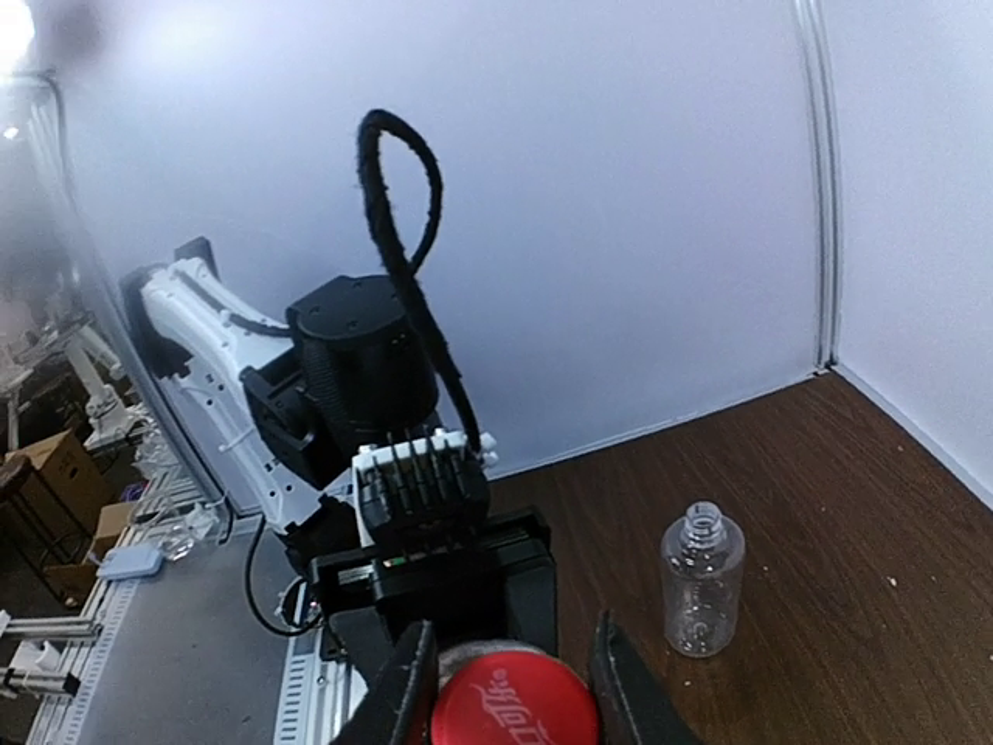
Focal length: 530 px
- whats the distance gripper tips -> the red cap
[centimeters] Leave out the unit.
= 1.4
